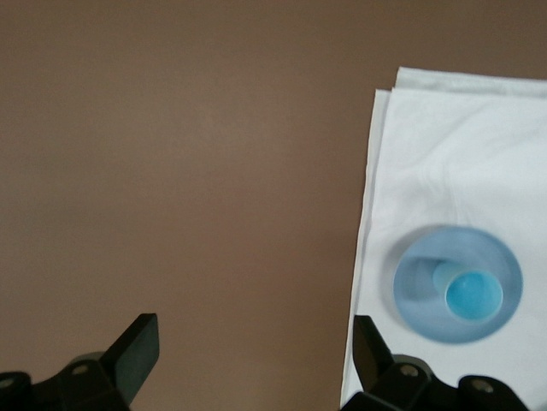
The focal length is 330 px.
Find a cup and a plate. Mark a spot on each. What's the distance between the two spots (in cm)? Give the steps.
Cup: at (473, 294), depth ≈ 49.9 cm
Plate: at (419, 292), depth ≈ 54.9 cm
Difference in the image plane ≈ 6.2 cm
Depth difference = 54.9 − 49.9 = 5.0 cm
Straight-line distance = √(difference in the image plane² + depth difference²) = √(6.2² + 5.0²) = 8.0 cm
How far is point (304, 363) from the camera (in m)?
0.60
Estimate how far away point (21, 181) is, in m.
0.61
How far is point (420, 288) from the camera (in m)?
0.55
